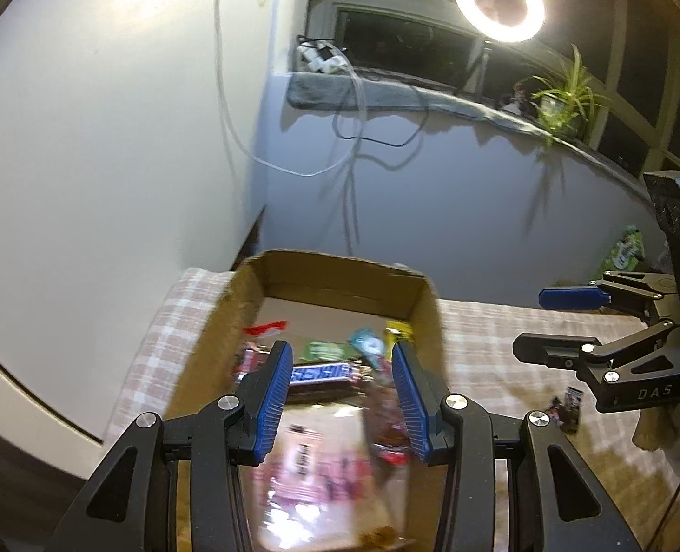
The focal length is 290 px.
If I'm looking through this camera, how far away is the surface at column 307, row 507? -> 121 mm
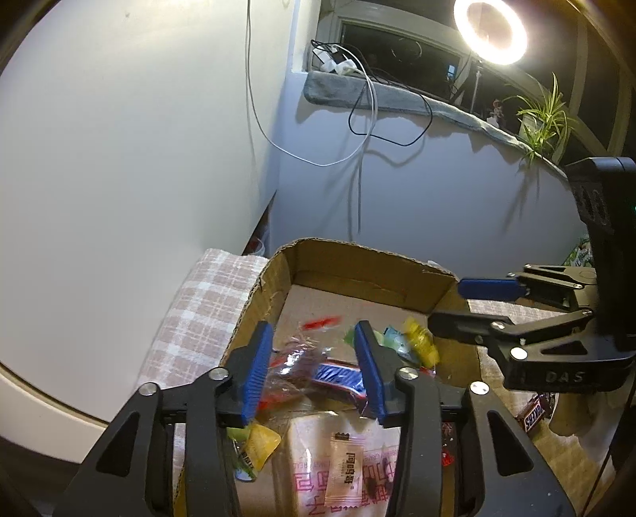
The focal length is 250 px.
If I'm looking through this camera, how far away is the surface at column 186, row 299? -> 222 mm
